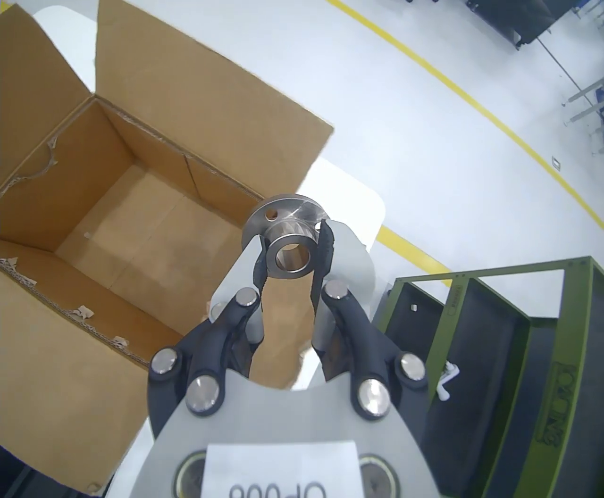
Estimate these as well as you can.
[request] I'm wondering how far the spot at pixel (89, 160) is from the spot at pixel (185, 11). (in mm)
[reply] 1596 mm.
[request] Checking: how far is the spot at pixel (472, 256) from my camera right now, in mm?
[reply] 1386 mm.
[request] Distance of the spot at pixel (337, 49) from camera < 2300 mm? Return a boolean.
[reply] True
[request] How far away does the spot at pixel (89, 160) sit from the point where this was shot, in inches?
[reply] 13.3 in.
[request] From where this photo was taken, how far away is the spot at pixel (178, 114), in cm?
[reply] 25.3 cm.
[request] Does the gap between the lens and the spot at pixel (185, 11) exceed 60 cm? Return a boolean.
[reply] True
